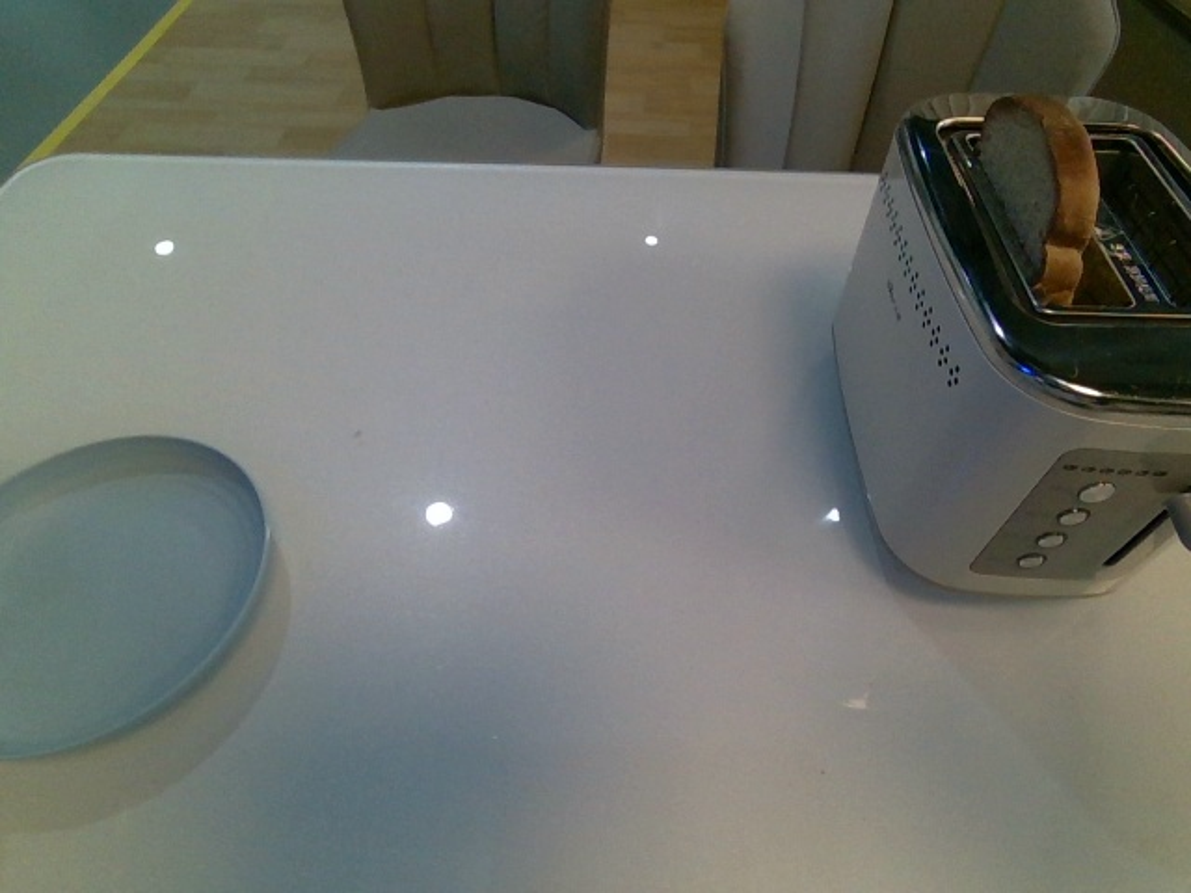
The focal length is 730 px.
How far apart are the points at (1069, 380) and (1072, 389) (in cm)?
0.5
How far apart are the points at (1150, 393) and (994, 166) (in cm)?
14.4
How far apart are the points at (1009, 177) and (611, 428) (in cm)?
27.8
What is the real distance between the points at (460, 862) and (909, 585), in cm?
29.0
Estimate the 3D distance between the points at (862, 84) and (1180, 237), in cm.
84.2
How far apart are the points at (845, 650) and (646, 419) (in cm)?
20.4
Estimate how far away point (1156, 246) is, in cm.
38.9
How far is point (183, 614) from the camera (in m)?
0.43
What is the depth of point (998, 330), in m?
0.31
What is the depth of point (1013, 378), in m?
0.31
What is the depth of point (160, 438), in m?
0.49
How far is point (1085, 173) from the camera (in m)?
0.31
